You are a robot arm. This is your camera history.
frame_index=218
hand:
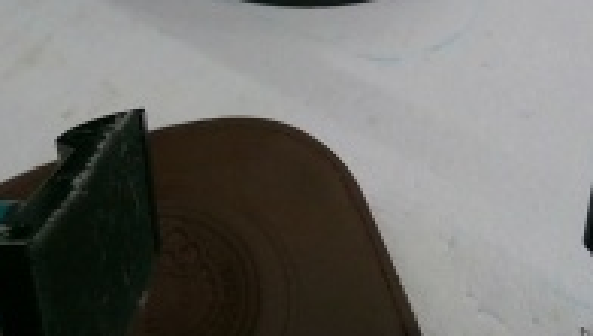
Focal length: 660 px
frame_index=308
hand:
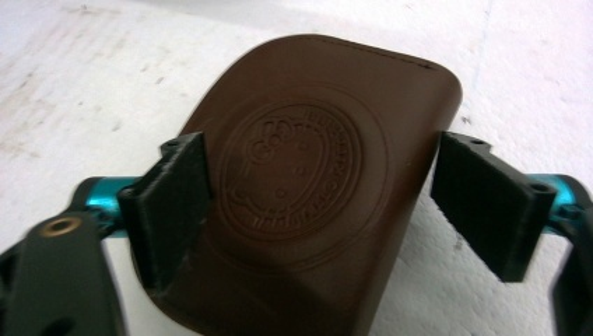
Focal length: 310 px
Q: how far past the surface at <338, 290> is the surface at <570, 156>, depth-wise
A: 3.0 cm.
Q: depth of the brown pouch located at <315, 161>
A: 9.5 cm.
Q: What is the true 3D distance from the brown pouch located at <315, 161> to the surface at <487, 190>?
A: 4.7 cm.
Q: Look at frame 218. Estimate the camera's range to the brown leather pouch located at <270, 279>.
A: 14.0 cm.
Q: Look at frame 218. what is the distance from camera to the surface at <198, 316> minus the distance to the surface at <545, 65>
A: -8.8 cm.
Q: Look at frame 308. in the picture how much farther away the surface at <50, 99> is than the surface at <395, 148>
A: 7.6 cm.
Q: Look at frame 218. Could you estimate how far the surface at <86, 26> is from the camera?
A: 23.2 cm.
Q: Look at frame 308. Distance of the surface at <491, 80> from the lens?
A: 13.0 cm.
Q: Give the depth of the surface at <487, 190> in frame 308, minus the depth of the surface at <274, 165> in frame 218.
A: -8.8 cm.
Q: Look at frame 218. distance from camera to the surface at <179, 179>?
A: 15.8 cm.
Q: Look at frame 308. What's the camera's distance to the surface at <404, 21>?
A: 15.3 cm.
